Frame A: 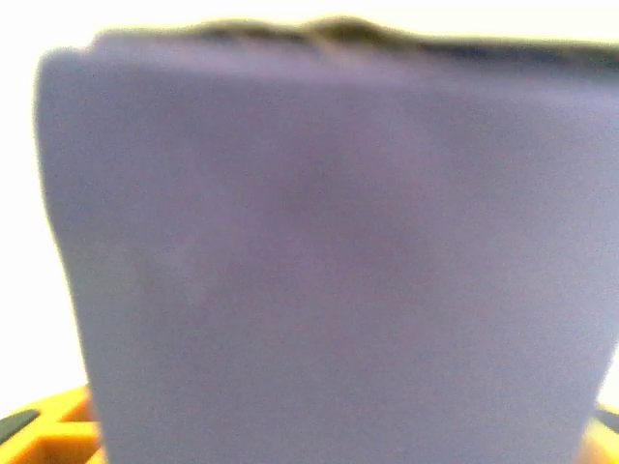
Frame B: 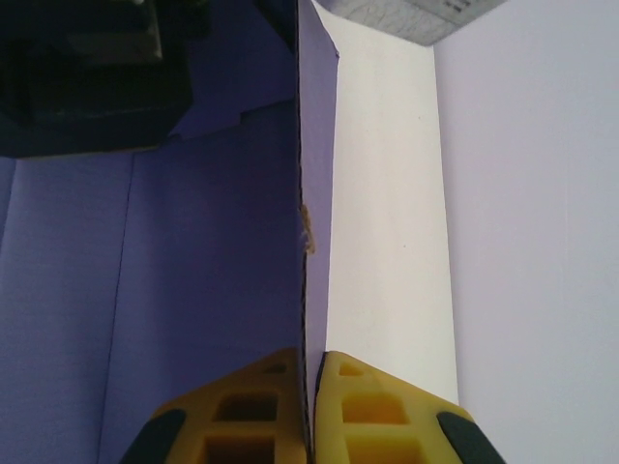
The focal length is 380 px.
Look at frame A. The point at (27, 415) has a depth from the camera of 63 millimeters.
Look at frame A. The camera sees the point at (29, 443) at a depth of 56 millimeters.
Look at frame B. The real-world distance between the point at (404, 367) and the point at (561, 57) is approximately 334 millimeters.
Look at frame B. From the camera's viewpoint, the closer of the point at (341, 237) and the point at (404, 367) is the point at (341, 237).
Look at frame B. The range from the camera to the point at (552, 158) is 380 millimeters.
